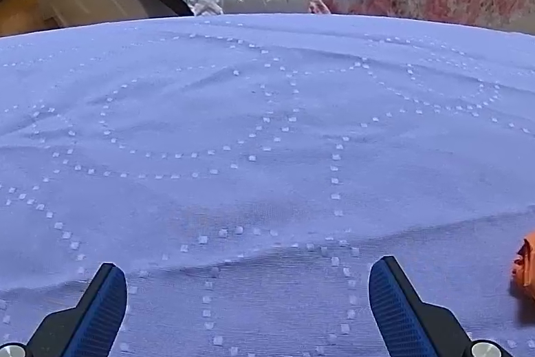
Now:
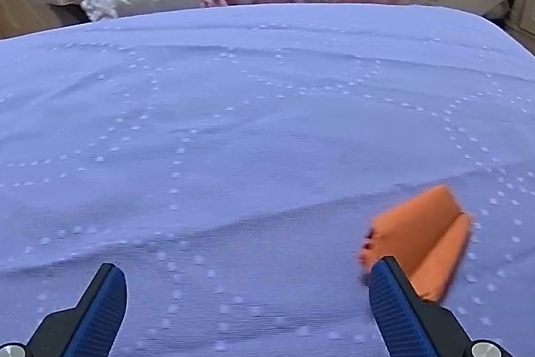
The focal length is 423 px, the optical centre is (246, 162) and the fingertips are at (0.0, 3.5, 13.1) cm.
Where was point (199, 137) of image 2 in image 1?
[351, 146]
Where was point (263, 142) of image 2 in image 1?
[411, 156]
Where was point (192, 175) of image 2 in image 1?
[350, 183]
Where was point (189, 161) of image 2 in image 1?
[345, 168]
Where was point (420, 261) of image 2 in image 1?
out of view
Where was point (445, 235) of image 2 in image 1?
out of view
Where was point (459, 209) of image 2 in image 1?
out of view
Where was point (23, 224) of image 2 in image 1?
[174, 220]
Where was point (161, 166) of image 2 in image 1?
[317, 171]
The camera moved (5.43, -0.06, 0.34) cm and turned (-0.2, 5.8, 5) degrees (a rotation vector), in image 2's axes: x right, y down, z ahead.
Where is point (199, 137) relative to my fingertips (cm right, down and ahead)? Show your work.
Match in image 1: (351, 146)
Lens distortion: small
Without the rotation = (351, 146) rotated by (0.2, -5.8, -5) degrees = (305, 138)
Disparity in x = 305 - 199 = 106 px
Pixels from centre = 305 - 246 = 59 px
Depth = (focal length * move right - pixels from centre * move ahead) / disparity = (423 * 5.43 - 59 * 0.34) / 106 = (2296.89 - 20.06) / 106 = 2276.83 / 106 = 21.5 cm
Right of the camera = (x - centre x) * depth / focal length = (199 - 246) * 21.5 / 423 = -2.4 cm
Down from the camera = (y - centre y) * depth / focal length = (137 - 162) * 21.5 / 423 = -1.3 cm
Offset = (right, down, depth) - fingertips = (-2.4, -1.3, 21.5) - (0.0, 3.5, 13.1) = (-2.4, -4.8, 8.4) cm
Between the fingers? no
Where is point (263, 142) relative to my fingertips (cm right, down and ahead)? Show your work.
Match in image 1: (411, 156)
Lens distortion: too large to triangulate
Estimated depth ~ 20.8 cm
Right of the camera = (x - centre x) * depth / focal length = (263 - 246) * 20.8 / 423 = 0.8 cm
Down from the camera = (y - centre y) * depth / focal length = (142 - 162) * 20.8 / 423 = -1.0 cm
Offset = (right, down, depth) - fingertips = (0.8, -1.0, 20.8) - (0.0, 3.5, 13.1) = (0.8, -4.5, 7.7) cm
Between the fingers? no
